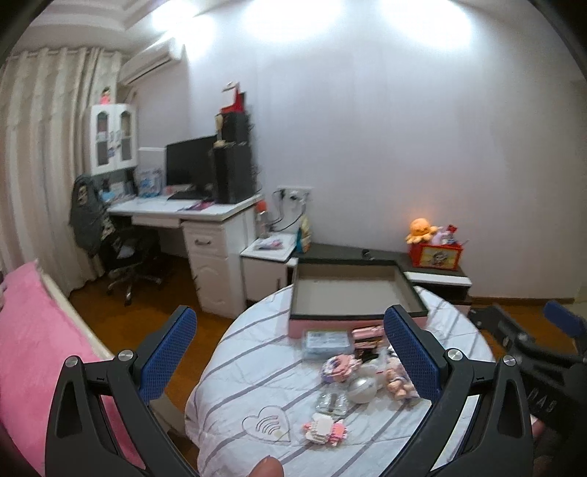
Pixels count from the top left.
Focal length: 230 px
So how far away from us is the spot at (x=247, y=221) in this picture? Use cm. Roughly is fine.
147 cm
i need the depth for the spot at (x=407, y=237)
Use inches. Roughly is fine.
52 in
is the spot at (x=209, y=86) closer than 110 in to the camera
yes
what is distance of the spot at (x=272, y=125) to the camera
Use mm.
1433 mm
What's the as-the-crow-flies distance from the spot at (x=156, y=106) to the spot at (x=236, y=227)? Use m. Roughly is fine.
1.58 m
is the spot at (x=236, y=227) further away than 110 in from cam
no
